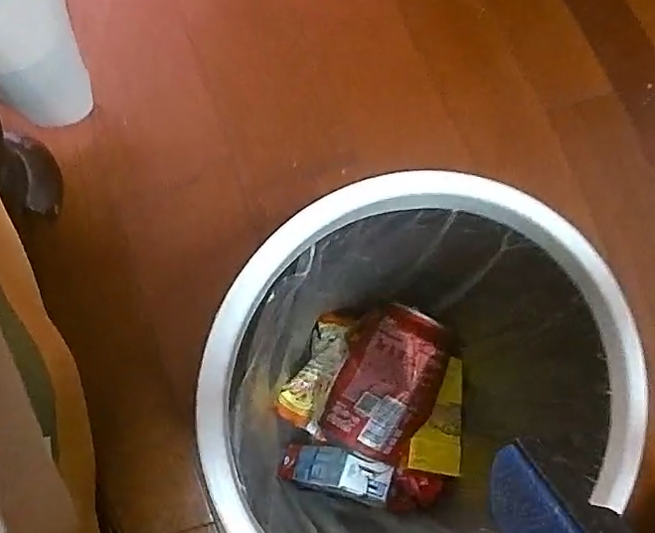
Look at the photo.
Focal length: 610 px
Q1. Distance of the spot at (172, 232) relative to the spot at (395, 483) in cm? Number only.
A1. 30.6

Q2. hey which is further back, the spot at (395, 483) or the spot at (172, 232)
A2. spot at (172, 232)

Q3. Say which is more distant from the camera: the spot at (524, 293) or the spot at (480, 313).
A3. spot at (480, 313)

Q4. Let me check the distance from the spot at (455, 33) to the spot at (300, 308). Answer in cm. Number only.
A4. 43.6

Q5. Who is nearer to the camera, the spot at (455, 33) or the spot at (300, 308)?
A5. spot at (300, 308)

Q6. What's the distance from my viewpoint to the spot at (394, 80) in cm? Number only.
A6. 63.6

